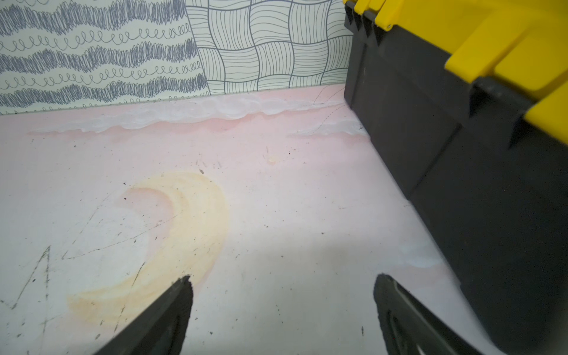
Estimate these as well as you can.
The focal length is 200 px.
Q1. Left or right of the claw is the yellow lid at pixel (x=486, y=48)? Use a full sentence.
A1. The lateral correction needed for the yellow lid at pixel (x=486, y=48) is to the right.

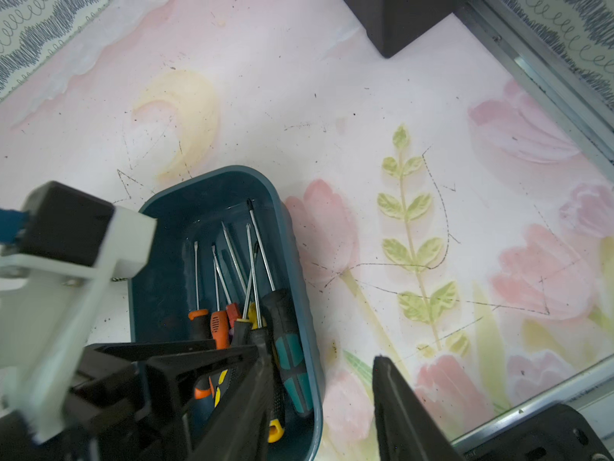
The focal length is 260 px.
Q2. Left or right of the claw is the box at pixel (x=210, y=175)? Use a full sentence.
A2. The lateral correction needed for the box at pixel (x=210, y=175) is to the left.

